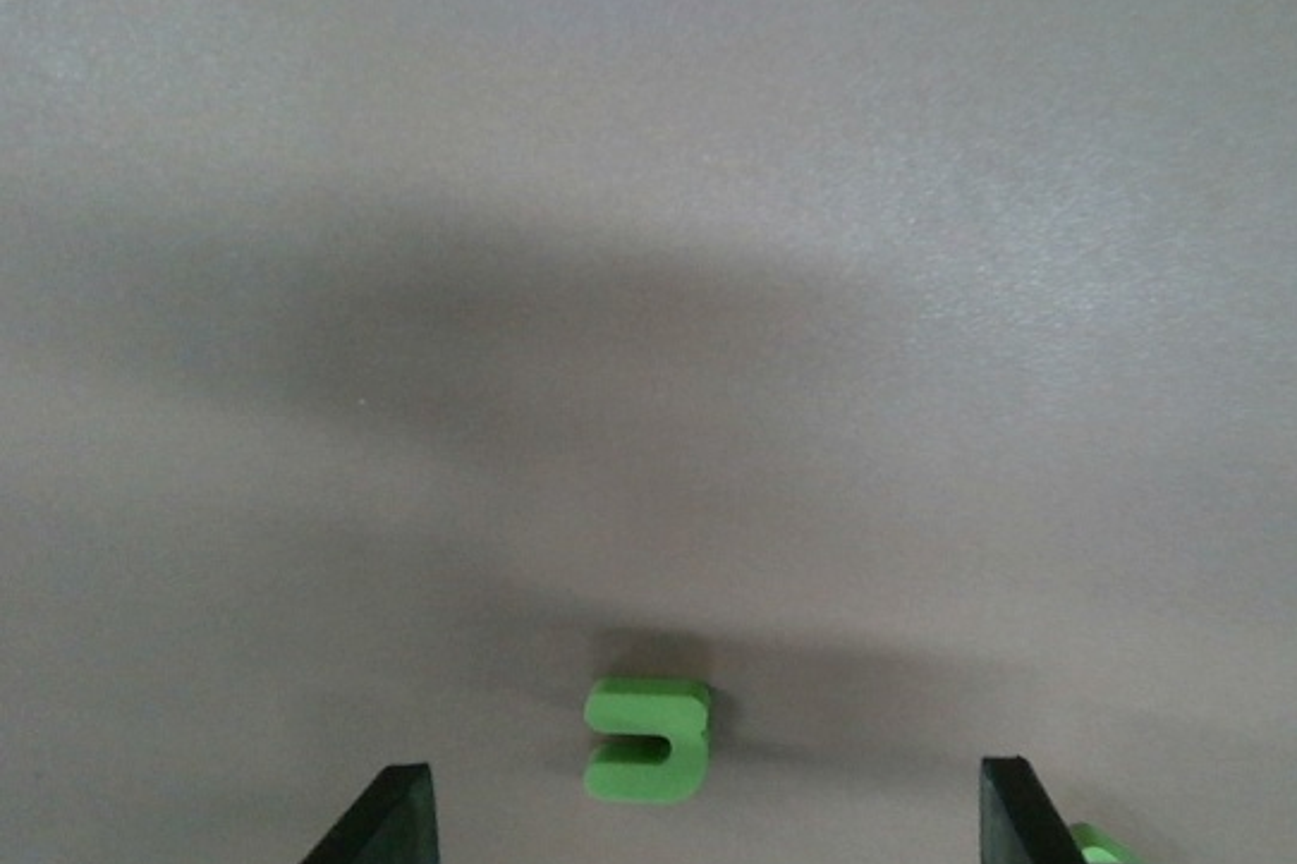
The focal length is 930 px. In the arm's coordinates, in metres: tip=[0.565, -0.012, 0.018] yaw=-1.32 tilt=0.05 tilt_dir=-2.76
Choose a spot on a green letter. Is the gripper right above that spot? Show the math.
Green letter: at (649, 740)
Going straight down, the gripper lands at: (714, 728)
Offset right in the image: about -0.014 m
Offset up in the image: about -0.006 m
Image right, in the arm's axes = (cos(yaw), sin(yaw)) = (cos(-1.32), sin(-1.32)) = (0.248, -0.969)
Image up, in the arm's axes = (-sin(yaw), cos(yaw)) = (0.969, 0.248)
Move = offset right * image right + offset up * image up = -0.014 * (0.248, -0.969) + (-0.006) * (0.969, 0.248) = (-0.009, 0.012) m
New position = tip + move = (0.565, -0.012) + (-0.009, 0.012) = (0.556, 0.000) m
Distance to move = sqrt((-0.009)^2 + 0.012^2) = 0.015 m
Lined up (within 0.02 m)? 0.015 < 0.02, so yes
